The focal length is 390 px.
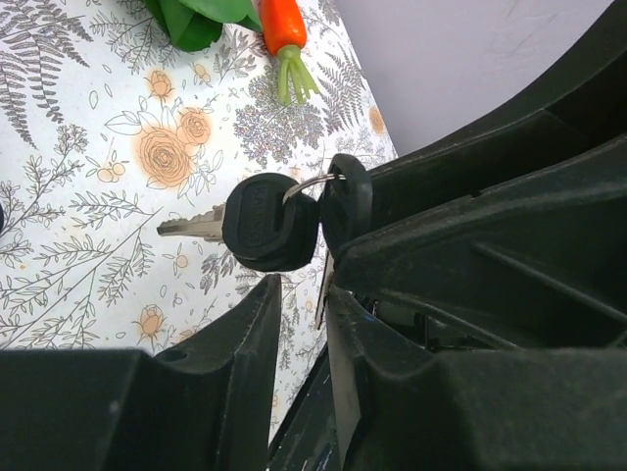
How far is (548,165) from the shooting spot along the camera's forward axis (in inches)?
4.95

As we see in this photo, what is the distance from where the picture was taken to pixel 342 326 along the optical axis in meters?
0.094

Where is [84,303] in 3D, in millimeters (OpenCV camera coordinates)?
(-130, 38, 224)

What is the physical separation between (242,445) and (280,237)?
54 mm

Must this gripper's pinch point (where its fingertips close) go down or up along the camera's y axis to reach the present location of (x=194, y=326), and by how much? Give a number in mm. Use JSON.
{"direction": "down", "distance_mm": 45}

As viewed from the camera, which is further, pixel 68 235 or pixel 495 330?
pixel 68 235

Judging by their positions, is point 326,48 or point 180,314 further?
point 326,48

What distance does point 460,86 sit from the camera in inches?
21.28

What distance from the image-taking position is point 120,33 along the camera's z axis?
26.5 centimetres

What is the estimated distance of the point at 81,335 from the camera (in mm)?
221

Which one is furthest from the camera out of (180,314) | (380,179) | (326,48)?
(326,48)

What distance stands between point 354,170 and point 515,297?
0.059m

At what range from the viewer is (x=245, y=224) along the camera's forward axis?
10.9 centimetres

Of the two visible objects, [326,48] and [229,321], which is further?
[326,48]

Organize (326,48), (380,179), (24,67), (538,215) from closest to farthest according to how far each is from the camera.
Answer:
(538,215) < (380,179) < (24,67) < (326,48)

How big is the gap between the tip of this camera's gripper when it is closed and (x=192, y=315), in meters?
0.159

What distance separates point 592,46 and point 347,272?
10.8 centimetres

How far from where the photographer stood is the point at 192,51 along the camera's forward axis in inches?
12.11

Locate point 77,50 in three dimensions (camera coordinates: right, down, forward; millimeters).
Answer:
(-145, -120, 241)

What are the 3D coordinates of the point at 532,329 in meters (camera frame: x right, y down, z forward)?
(0.067, 0.027, 0.112)

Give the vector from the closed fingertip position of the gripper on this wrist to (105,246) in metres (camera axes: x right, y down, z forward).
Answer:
(-0.124, -0.013, 0.089)

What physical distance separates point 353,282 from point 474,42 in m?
0.528

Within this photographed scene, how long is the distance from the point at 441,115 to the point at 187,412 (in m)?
0.612

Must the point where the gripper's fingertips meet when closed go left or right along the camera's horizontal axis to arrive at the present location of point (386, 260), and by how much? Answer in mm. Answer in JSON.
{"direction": "right", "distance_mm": 22}

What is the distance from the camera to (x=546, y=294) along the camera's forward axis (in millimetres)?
107

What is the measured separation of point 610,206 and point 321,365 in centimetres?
32.9

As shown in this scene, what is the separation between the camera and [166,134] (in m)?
0.283
